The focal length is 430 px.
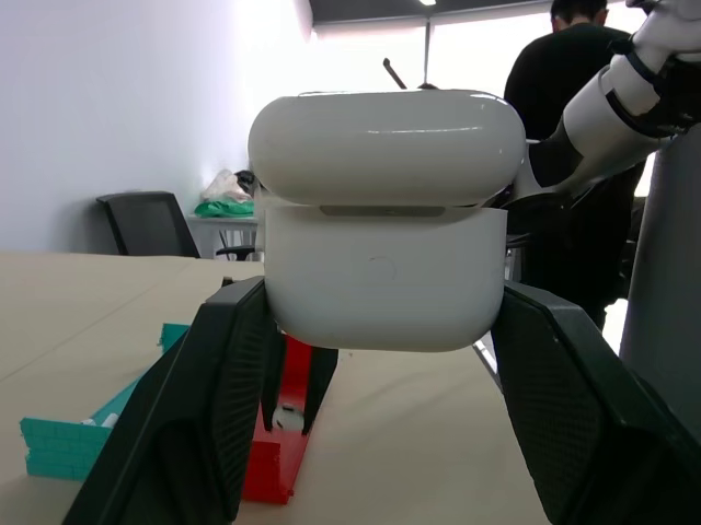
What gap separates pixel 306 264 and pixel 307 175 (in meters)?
0.019

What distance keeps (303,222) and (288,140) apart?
0.017m

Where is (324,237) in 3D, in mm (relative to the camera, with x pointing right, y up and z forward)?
(-5, 5, 85)

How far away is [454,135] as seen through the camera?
2.83 inches

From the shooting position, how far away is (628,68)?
0.914 ft

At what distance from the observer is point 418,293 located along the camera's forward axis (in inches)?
3.29

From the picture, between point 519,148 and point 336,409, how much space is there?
260mm

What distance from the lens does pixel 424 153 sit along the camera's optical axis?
72 millimetres

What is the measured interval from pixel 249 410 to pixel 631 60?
1.070 ft

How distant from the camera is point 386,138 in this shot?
0.237 ft

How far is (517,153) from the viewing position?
75 millimetres

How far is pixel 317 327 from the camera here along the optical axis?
3.42 inches

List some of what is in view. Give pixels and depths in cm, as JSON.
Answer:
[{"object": "glossy white case", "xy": [387, 219], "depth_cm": 8.4}]

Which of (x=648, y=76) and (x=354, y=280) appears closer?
(x=354, y=280)

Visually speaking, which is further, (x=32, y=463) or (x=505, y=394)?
(x=32, y=463)

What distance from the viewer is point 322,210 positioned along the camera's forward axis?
3.34 inches

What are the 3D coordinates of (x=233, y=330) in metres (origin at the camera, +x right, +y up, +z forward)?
(-0.019, -0.011, 0.071)
